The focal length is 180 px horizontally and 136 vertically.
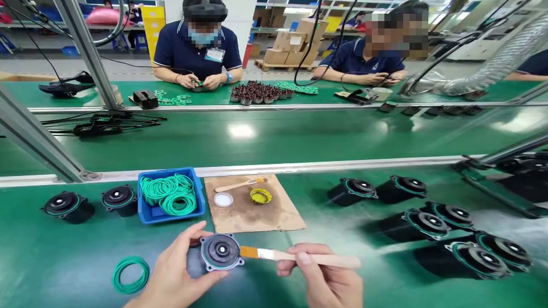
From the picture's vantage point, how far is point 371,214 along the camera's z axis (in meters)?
0.52

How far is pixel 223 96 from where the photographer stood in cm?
86.5

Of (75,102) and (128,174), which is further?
(75,102)

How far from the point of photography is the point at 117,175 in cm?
33.8

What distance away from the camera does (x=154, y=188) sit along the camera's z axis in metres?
0.30

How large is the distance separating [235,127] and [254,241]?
659 millimetres

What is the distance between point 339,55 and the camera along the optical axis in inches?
52.33

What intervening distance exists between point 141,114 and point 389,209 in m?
0.84

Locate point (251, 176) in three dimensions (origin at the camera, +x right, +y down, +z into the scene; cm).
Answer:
(-5.4, 7.6, 47.4)

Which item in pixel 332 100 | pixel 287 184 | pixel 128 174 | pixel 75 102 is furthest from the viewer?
pixel 332 100

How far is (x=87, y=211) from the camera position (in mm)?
235

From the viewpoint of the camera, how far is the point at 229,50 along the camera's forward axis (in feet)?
3.09

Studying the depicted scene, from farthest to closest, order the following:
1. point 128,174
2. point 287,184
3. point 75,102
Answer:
point 75,102 → point 287,184 → point 128,174

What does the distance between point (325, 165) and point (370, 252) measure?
281mm

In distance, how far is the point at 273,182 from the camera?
0.48 m

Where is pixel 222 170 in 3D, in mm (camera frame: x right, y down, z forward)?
(-126, 56, 449)

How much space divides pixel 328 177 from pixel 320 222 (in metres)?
0.17

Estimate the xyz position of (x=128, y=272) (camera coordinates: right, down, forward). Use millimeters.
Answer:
(-220, 256, 220)

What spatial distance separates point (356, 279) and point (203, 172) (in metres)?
0.34

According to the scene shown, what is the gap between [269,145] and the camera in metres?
1.07

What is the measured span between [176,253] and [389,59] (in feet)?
5.73

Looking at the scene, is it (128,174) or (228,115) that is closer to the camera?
(128,174)
